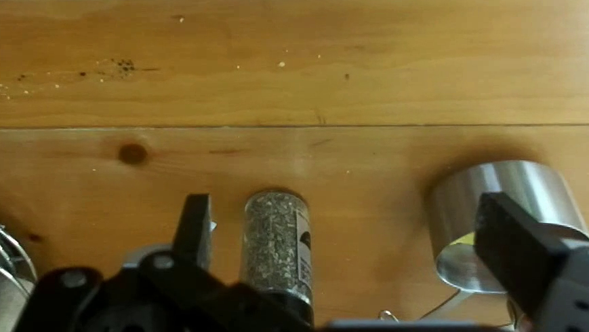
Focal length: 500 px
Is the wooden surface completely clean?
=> No, there are crumbs and dark specks scattered on it.
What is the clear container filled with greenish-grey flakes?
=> A jar of dried herbs
How do point (112,227) and point (543,104) compare, which is closer to the camera? Use a full sentence.
=> From the camera's viewpoint, the closer of point (112,227) and point (543,104) is point (543,104).
For this image, determine the depth of the spot at (276,240). A rough figure will do. Use a full sentence.
=> The camera sees the spot at (276,240) at a depth of 29 cm.
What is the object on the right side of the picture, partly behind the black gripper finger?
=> It is a shiny, round metal object that looks like a cup or can.
